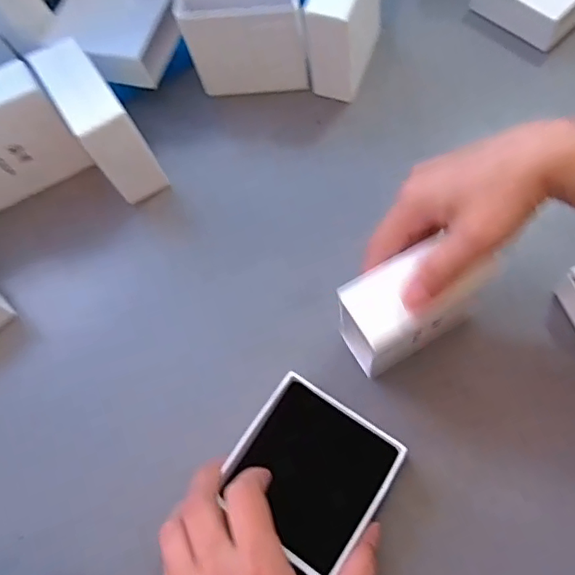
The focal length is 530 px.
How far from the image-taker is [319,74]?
45.3 centimetres

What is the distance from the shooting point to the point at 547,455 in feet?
1.140

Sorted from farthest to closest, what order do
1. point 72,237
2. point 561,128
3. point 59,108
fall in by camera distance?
point 72,237 → point 59,108 → point 561,128

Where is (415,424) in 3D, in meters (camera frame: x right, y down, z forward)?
(0.089, 0.093, 0.364)

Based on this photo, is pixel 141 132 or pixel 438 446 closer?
pixel 438 446

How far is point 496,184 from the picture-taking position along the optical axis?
0.260 m

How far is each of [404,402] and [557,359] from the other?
11.5 centimetres

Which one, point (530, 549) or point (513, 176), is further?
point (530, 549)

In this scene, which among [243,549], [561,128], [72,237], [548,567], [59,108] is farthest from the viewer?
[72,237]

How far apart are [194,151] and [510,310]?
29.0cm

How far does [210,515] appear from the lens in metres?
0.304

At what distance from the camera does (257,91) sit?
0.472m

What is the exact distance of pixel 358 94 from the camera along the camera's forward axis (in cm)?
46.0

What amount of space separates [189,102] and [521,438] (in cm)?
38.1

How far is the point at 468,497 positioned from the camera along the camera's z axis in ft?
1.132

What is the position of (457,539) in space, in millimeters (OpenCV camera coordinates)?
(108, 158, 337)

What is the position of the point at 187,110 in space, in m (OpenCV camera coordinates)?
(-0.085, -0.156, 0.471)

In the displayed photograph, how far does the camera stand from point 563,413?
35.3cm

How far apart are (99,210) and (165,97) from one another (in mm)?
114

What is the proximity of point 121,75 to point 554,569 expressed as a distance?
47.2 centimetres

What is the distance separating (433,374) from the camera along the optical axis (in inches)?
14.72

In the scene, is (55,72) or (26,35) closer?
(55,72)

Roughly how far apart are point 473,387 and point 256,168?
9.83 inches
